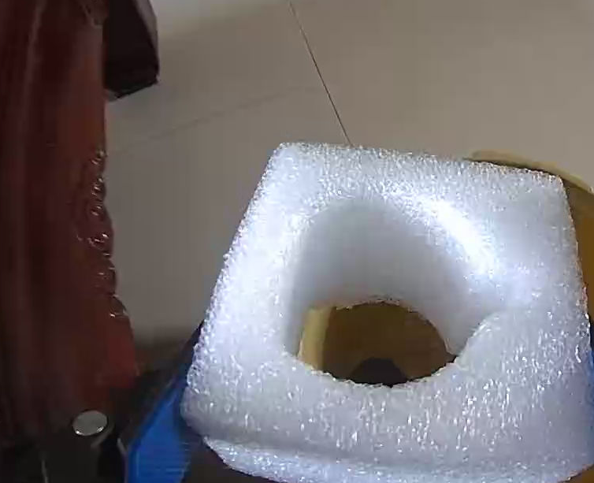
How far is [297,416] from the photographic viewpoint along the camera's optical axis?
8.9cm

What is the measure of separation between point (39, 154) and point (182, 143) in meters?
0.407

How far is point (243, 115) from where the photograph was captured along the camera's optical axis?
2.308ft

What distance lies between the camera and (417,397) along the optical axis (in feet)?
0.292

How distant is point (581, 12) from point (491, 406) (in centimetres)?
89.7

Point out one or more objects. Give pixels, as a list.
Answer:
- white foam block (393, 325)

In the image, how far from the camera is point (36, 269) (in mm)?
267

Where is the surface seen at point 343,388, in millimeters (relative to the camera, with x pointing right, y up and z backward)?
(8, -29, -92)

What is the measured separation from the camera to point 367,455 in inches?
3.33

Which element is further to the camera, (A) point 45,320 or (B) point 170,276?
(B) point 170,276

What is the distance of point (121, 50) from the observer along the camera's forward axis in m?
0.671

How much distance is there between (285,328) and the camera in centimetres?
10.0

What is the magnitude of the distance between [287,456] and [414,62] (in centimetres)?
71.3

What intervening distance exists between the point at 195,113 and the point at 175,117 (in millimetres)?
34

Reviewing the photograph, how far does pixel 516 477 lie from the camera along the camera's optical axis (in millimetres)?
80

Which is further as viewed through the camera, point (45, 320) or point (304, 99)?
point (304, 99)

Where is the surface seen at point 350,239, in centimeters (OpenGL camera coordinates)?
(1.3, 0.0, -11.9)

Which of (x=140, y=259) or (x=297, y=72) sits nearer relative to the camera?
(x=140, y=259)
